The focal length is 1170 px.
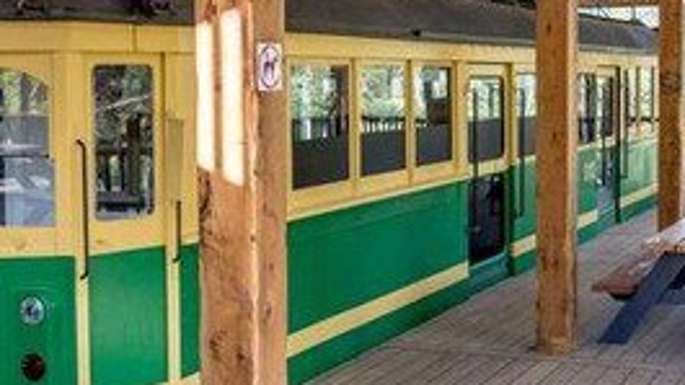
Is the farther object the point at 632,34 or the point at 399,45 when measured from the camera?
the point at 632,34

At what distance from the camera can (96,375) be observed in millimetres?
4789

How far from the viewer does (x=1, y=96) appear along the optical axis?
4.64 meters

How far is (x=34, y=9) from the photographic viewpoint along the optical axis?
14.5 ft

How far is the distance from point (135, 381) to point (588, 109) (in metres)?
6.47

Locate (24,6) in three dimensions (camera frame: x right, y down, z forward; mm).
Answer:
(-1168, -693, 4415)

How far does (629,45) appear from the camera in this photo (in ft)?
38.9

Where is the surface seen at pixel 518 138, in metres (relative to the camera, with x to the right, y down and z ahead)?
(1.33, -0.41, 8.71)

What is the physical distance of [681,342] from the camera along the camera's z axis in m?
6.69

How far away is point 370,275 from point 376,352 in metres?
0.42

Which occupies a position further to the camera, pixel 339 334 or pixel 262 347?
pixel 339 334

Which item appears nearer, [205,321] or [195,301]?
[205,321]

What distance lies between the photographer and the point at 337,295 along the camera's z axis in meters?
6.22

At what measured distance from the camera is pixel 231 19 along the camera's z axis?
3419 mm

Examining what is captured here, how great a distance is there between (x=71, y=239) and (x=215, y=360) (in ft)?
4.33

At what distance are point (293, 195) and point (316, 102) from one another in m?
0.55

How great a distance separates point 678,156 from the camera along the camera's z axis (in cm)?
899

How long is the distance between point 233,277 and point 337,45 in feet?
9.00

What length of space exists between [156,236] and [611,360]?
2.73 meters

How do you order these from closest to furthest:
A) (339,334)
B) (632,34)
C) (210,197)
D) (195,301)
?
(210,197)
(195,301)
(339,334)
(632,34)

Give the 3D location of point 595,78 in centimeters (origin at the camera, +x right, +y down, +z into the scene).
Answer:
(235, -105, 1060)

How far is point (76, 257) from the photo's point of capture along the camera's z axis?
467cm

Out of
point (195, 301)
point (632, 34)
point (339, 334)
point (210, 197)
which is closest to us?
point (210, 197)
